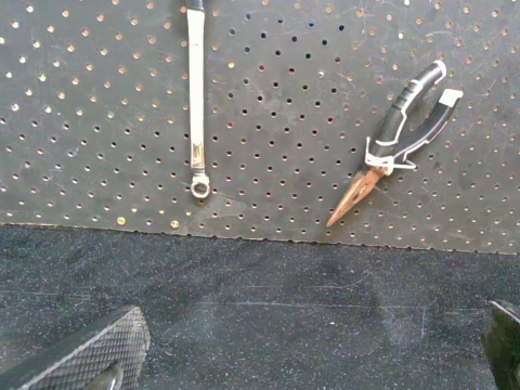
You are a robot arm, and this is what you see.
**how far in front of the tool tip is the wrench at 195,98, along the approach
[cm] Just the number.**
24.1

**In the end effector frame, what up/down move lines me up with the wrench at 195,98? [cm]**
1.6 up

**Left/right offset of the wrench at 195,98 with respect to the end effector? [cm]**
10.4 to the left

